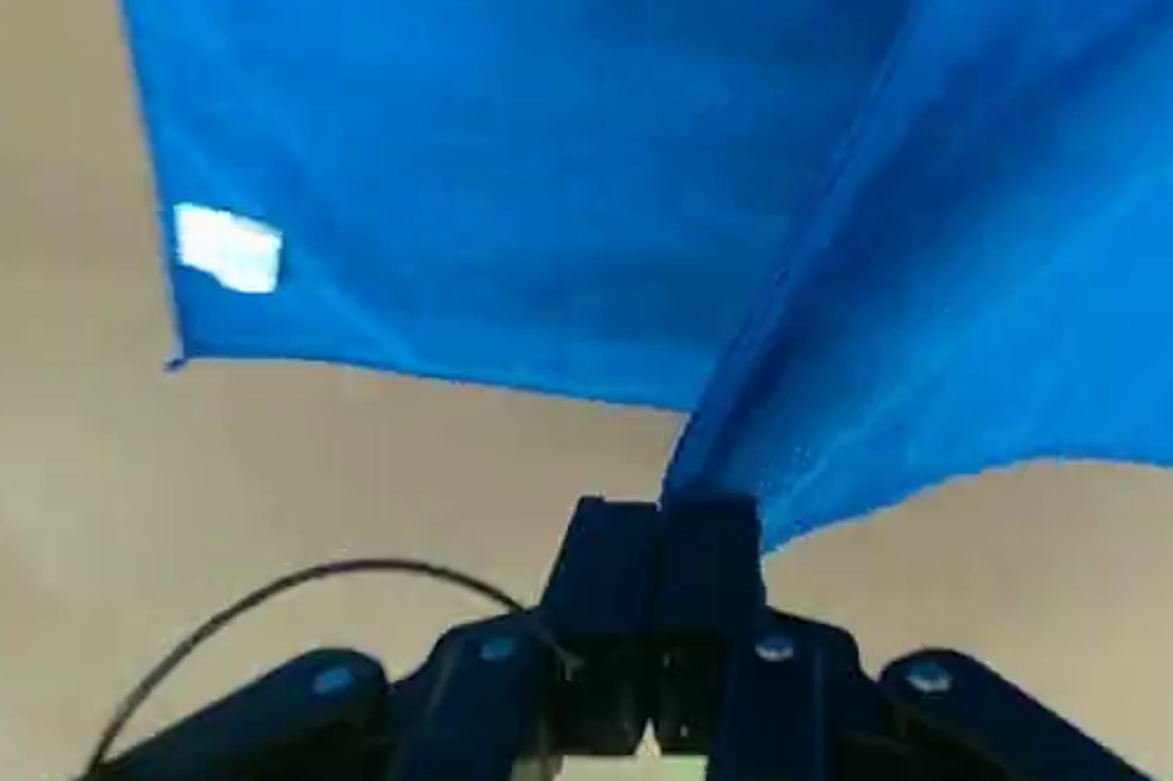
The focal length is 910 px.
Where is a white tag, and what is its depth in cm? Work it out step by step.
Location: (231, 247)
Edges: (176, 234), (277, 265)
Apparent size = √((277 - 176)² + (265 - 234)²) = 106 px
Actual size ≈ 3.4 cm
Depth = focal length · actual size / apparent size = 910 · 3.4 / 106 = 29.2 cm
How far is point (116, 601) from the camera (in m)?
0.388
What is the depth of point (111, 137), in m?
0.283
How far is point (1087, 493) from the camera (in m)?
0.337
